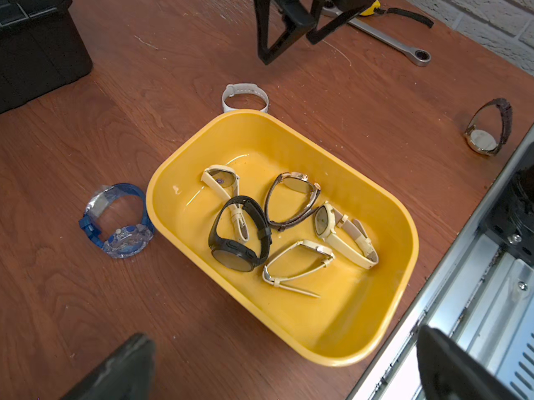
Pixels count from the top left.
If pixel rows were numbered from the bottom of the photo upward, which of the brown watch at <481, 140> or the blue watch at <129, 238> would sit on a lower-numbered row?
the blue watch

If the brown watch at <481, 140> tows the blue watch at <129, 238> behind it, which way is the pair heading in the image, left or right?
right

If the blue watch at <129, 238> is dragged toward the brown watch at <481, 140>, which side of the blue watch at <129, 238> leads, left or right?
right

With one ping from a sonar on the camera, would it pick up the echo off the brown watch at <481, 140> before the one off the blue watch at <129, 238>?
no

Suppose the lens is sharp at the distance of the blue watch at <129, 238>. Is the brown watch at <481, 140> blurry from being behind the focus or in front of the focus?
behind the focus

